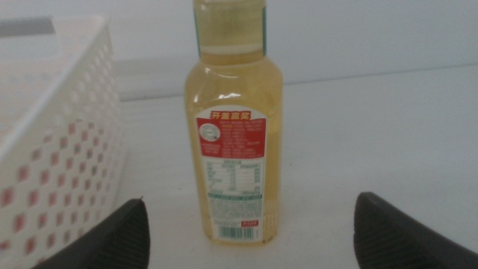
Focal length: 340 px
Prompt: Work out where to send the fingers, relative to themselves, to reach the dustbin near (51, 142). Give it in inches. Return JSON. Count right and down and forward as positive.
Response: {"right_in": -4.2, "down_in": 0.0, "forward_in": 2.9}

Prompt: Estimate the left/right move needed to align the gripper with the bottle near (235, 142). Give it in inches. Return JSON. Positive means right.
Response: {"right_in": -0.2}

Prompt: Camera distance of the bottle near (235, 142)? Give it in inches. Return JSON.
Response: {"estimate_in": 7.8}

